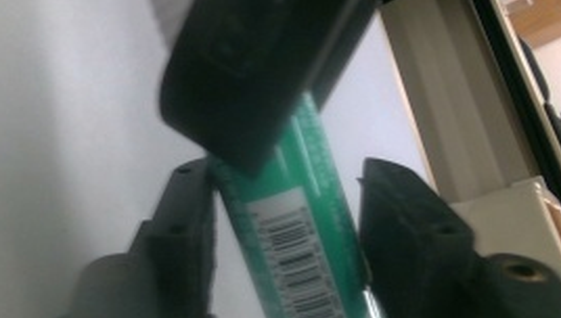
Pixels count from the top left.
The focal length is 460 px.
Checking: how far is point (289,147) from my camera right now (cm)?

8.7 cm

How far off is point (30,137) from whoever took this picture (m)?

0.138 m

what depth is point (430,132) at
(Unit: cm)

156.0 cm

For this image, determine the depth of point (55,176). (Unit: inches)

5.5 in

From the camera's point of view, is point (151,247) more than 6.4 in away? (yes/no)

No

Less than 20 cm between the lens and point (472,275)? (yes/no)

Yes

